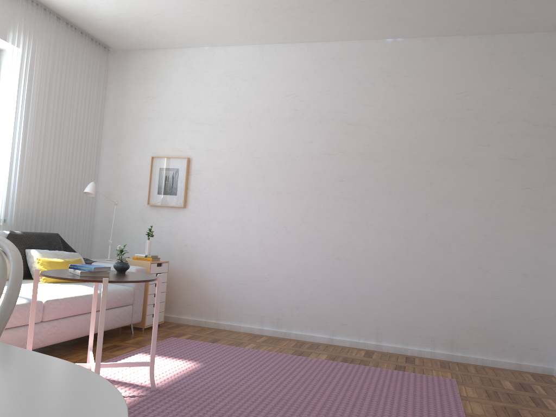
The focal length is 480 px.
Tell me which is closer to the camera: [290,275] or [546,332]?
[546,332]

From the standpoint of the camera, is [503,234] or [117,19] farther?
[117,19]

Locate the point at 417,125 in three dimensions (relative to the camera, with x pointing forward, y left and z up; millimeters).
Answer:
(4426, -1280, 844)

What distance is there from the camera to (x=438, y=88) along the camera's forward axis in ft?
14.4

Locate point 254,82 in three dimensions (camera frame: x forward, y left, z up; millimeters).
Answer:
(4910, 235, 1368)

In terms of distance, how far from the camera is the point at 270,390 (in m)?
2.97

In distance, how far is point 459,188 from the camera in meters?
4.29

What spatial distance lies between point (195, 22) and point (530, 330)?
13.3ft

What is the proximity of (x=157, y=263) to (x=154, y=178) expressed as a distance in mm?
937

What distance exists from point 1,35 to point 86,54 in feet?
3.12

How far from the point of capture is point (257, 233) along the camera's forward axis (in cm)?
480

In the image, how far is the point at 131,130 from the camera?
17.3 feet

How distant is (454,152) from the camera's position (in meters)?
4.32

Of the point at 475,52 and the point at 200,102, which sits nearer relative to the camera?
the point at 475,52

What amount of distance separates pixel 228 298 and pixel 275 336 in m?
0.61

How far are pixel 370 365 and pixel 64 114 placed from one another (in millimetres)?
3671

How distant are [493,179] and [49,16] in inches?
169

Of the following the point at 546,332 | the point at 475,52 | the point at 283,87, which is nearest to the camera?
the point at 546,332

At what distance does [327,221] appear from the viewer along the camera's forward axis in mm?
4605

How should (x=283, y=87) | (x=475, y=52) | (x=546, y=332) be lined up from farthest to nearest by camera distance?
(x=283, y=87) → (x=475, y=52) → (x=546, y=332)

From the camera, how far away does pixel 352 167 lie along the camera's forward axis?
4570 mm

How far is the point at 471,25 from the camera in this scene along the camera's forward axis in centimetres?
415

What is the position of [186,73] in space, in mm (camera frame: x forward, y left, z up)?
(5140, 977, 1536)
